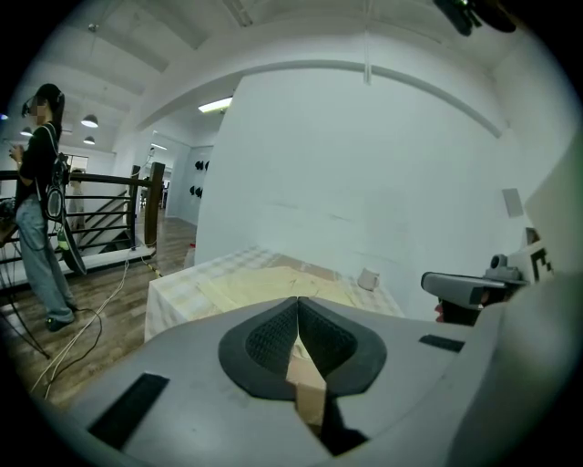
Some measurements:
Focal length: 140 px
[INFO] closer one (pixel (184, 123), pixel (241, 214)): pixel (241, 214)
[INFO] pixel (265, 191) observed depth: 799 millimetres
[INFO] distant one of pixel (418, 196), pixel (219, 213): pixel (219, 213)
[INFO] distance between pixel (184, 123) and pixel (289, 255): 4905 millimetres
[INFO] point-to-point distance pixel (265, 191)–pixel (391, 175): 714 millimetres
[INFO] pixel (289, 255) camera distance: 791 millimetres
